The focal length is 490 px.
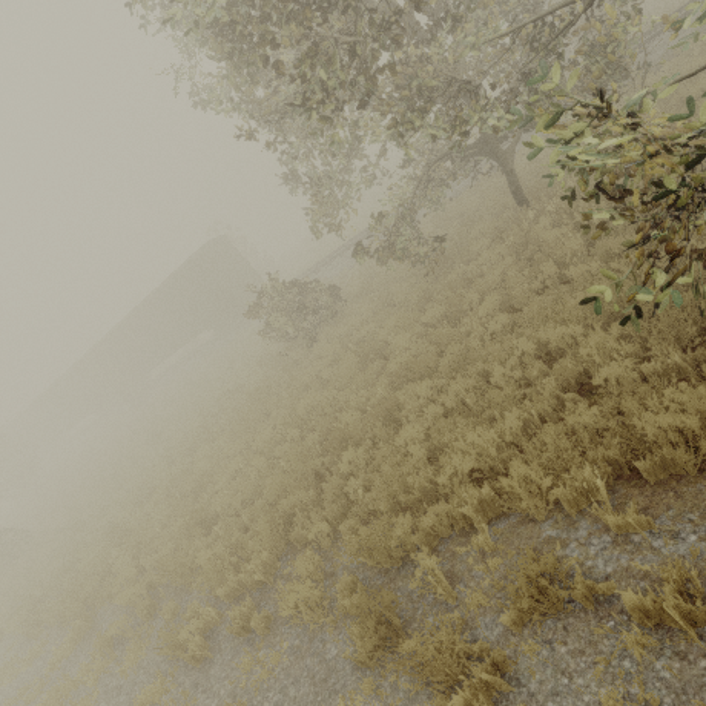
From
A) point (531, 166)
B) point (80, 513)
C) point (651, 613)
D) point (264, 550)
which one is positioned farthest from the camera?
point (80, 513)

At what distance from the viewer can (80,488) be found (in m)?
23.1

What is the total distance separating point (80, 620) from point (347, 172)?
12622mm

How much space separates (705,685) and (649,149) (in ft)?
11.7

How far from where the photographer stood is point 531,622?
4.00 meters

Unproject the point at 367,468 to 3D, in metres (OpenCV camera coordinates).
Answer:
(0.25, 1.94, 8.14)

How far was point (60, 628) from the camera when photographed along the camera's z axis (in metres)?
11.9

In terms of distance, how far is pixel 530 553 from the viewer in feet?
14.1

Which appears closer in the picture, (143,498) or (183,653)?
(183,653)

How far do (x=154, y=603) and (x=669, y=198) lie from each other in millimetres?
10247

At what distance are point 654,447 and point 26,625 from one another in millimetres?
15309

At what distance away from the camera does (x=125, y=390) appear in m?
34.2

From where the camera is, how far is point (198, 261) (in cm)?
2818

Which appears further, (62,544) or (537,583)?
(62,544)

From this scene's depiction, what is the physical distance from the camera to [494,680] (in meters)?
3.91

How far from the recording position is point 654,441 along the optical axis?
16.1 feet

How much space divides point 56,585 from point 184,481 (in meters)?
5.47

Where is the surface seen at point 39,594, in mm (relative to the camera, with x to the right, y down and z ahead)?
(-9431, 7282, 14739)

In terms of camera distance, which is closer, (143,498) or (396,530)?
(396,530)

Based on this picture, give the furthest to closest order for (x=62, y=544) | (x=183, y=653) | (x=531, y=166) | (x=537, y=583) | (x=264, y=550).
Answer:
(x=62, y=544), (x=531, y=166), (x=264, y=550), (x=183, y=653), (x=537, y=583)

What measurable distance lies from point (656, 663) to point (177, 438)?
56.9ft

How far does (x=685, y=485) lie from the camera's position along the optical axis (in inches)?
177

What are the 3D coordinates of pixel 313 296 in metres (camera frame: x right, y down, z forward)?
(-1.30, -1.86, 16.47)
